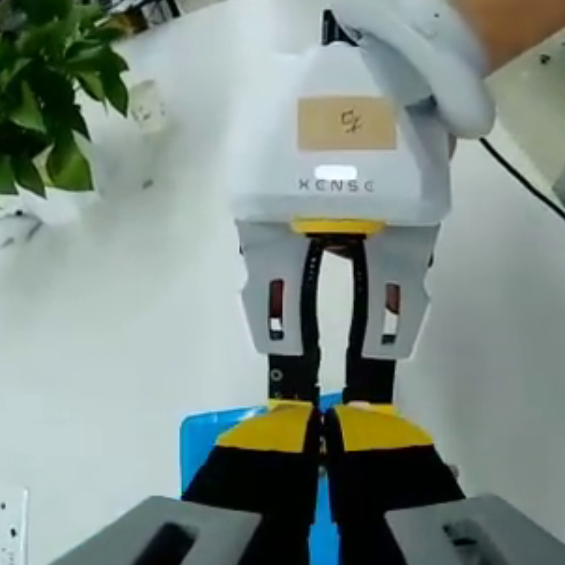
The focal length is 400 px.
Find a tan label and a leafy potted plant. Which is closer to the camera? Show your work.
Tan label: at (335, 122), depth ≈ 9.9 cm
Leafy potted plant: at (10, 100), depth ≈ 31.4 cm
Comparison: 9.9 < 31.4
Closer: tan label
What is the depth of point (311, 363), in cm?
16.9
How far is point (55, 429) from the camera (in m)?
0.288
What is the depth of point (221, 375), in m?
0.307
